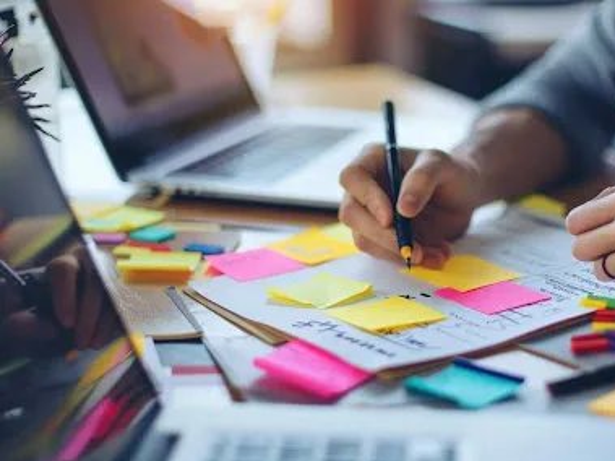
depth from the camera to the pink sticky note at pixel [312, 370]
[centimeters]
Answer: Looks like 97.9 centimeters.
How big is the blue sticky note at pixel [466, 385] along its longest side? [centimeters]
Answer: That's around 7.6 centimeters.
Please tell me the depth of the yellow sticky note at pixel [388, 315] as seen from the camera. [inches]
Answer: Approximately 41.9 inches.
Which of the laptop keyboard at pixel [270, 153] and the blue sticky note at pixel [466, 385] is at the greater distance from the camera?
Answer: The laptop keyboard, by depth.
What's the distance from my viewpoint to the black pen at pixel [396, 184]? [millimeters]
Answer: I'd say 1236 millimeters.
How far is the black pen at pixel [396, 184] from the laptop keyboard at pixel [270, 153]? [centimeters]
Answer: Close to 34.6 centimeters.
